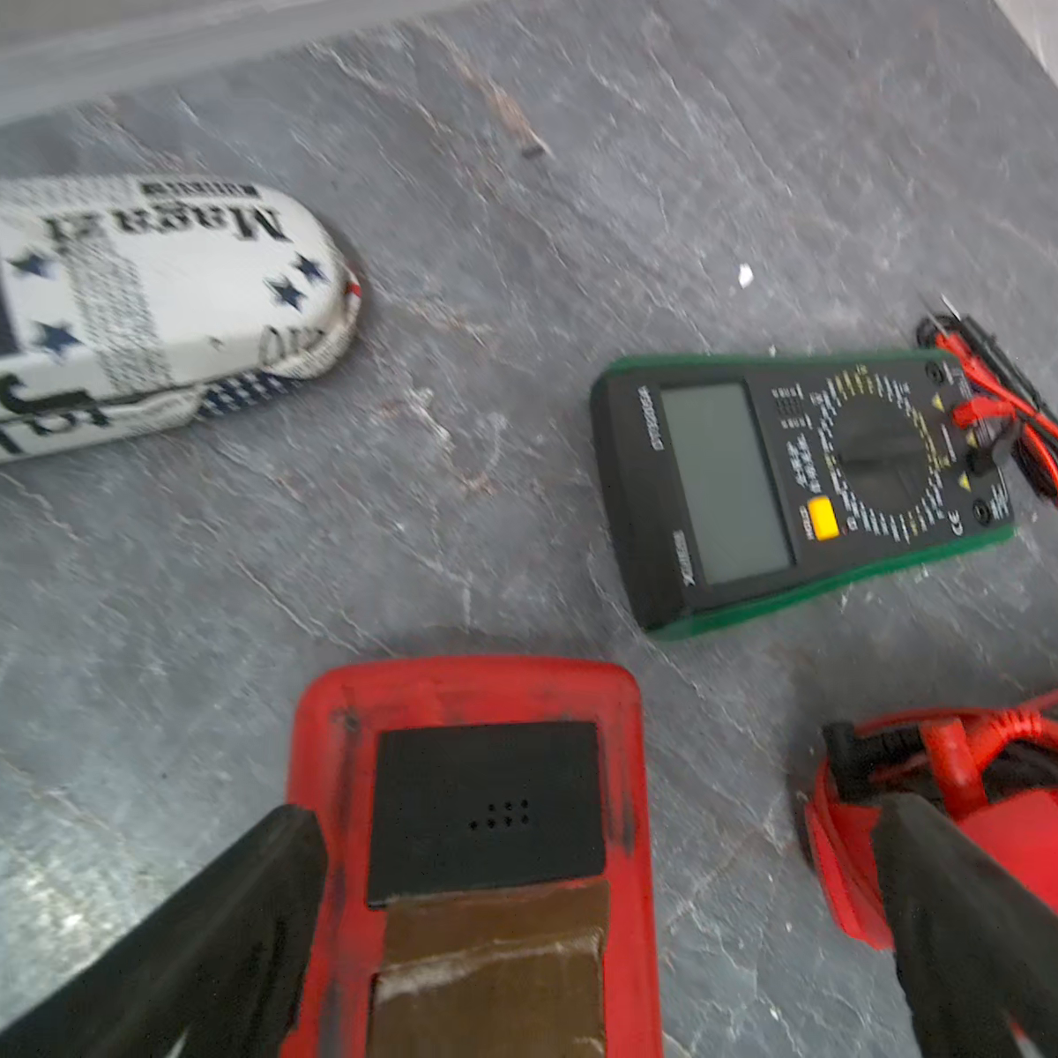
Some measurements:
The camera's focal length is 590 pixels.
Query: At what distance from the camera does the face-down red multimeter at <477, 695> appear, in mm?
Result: About 144mm.
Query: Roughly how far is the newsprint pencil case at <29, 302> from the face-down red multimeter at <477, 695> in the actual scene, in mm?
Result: About 130mm.
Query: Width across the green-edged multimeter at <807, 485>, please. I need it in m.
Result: About 0.080m.
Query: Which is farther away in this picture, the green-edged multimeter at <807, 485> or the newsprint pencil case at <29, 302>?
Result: The green-edged multimeter.
